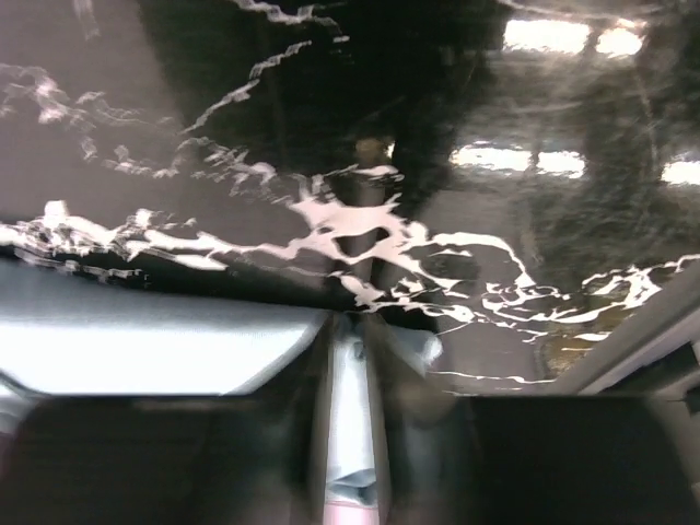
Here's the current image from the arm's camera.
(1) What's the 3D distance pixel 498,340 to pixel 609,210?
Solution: 0.075 meters
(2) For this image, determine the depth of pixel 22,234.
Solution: 0.136 meters
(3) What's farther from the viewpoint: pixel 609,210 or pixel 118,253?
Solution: pixel 118,253
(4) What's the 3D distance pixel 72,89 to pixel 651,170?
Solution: 0.122 meters
